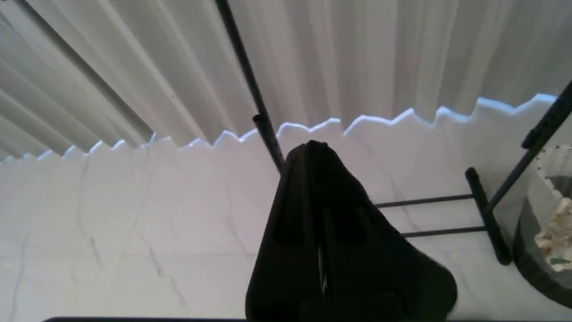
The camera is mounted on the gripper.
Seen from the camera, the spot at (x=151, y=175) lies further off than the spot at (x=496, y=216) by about 51 centimetres.
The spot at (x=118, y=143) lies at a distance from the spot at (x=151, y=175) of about 41 centimetres.
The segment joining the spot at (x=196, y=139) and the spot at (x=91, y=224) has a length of 73 centimetres.
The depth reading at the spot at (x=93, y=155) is 185 centimetres.
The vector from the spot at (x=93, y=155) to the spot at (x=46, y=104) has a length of 40 centimetres.
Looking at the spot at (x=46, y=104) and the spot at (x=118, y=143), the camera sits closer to the spot at (x=46, y=104).
